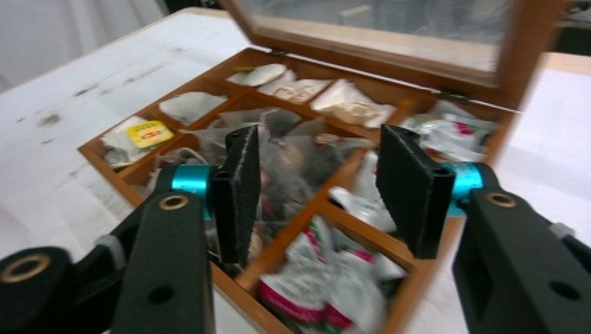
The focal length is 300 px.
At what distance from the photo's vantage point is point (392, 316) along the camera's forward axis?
0.120 metres

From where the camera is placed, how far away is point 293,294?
136 mm

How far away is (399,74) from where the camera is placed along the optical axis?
0.757 ft

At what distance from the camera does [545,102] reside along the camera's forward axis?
27.3 centimetres

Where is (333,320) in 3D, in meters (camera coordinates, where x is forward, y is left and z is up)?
(0.128, -0.016, -0.066)

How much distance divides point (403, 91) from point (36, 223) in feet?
1.065

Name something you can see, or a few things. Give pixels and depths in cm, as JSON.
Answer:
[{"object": "tea bags", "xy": [307, 157], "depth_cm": 19.5}]

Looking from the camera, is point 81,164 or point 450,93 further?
point 81,164

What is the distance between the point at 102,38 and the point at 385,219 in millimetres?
1923

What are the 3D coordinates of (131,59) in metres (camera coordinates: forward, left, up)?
(0.500, 0.272, 0.179)

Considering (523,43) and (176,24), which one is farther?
(176,24)

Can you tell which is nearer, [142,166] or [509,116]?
[509,116]

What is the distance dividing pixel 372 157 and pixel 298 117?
6.8cm

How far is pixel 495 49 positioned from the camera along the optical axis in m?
0.168

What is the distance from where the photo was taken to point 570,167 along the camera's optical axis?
0.219 metres

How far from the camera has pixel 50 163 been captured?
320 millimetres

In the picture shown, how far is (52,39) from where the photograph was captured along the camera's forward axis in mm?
1436

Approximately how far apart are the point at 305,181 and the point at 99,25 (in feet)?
6.148
